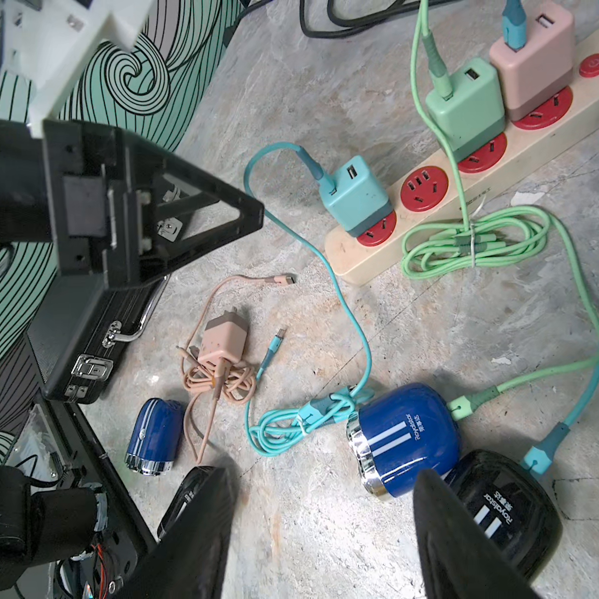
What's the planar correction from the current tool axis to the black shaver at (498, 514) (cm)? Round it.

right: 9; down: 9

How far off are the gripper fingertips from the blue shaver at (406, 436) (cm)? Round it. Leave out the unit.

13

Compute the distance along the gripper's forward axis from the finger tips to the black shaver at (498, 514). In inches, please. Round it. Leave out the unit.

2

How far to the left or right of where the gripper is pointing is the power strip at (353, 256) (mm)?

right: 28

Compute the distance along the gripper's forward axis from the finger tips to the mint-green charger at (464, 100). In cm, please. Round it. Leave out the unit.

18

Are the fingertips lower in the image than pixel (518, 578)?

no

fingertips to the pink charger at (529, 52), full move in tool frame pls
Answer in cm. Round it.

right: 12; up: 12; forward: 17

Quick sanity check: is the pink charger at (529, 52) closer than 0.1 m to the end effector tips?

no

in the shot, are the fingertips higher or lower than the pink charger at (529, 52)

lower

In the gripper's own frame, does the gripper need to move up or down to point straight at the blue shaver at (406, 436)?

down

